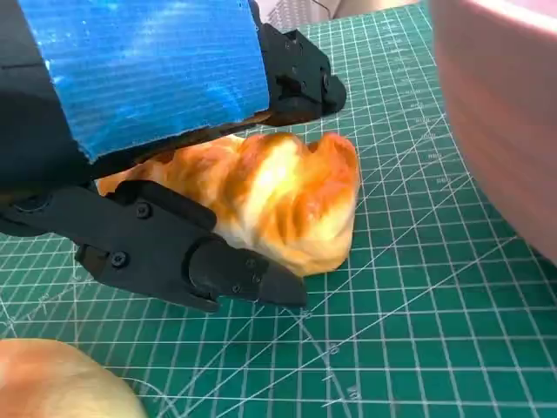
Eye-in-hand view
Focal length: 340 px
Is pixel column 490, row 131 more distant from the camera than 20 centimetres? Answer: nope
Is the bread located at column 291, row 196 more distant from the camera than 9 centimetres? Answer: yep
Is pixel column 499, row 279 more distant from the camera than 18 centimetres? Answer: nope
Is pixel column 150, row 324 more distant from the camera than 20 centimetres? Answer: nope
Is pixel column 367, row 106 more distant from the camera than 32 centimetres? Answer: nope
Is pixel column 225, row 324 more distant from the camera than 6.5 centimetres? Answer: yep
